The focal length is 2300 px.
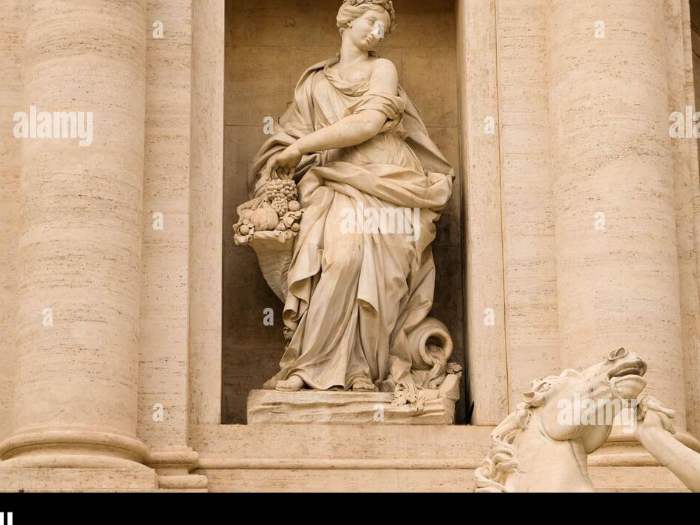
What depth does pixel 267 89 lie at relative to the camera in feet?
73.6

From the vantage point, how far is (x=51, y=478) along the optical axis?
59.0ft

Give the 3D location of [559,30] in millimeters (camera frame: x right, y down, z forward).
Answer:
(1885, -2083, 20628)

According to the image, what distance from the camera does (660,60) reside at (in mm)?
20461

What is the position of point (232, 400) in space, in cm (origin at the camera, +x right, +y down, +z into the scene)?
(-108, 127, 2114)

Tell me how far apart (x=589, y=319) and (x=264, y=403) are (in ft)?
9.41

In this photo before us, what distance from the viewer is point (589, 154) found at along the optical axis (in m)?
20.0

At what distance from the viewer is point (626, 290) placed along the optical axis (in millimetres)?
19519

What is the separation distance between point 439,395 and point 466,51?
11.1ft

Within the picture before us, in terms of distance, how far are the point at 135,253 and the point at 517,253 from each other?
3412 mm

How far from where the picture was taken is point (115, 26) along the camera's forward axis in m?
19.9

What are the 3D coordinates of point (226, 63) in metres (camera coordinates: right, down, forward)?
(-1.21, -1.94, 22.47)

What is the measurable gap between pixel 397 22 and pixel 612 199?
3904 mm

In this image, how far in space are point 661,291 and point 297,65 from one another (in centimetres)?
484

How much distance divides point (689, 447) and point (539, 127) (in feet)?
11.7

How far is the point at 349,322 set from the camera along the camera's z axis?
20160 millimetres

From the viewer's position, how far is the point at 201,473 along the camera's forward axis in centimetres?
1926

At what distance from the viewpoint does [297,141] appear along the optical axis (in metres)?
20.7
